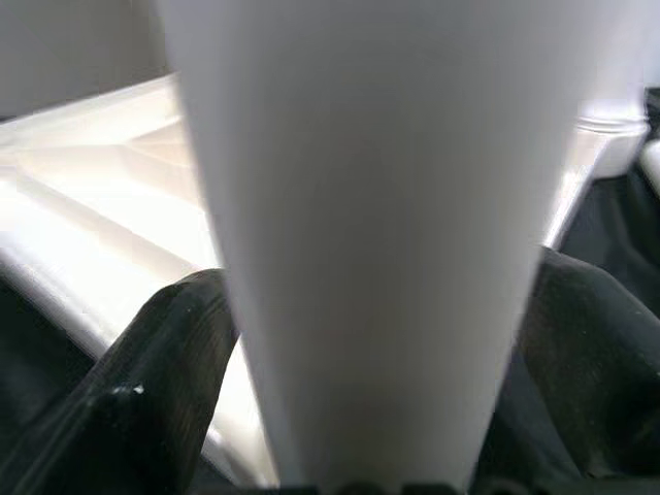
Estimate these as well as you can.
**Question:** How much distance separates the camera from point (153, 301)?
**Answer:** approx. 3 inches

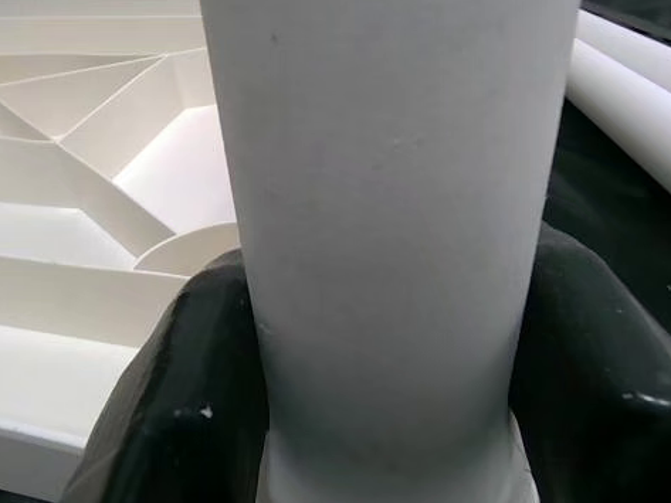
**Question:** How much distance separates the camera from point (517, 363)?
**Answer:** approx. 3 inches

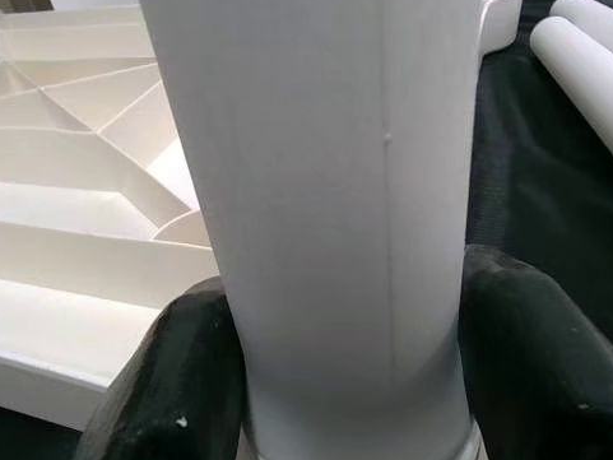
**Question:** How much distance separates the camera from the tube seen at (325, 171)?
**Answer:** approx. 2 inches

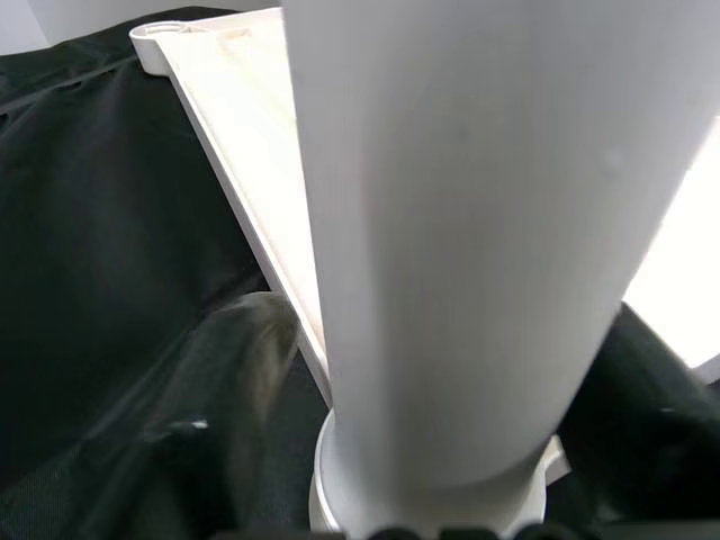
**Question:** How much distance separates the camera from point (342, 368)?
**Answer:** approx. 3 inches

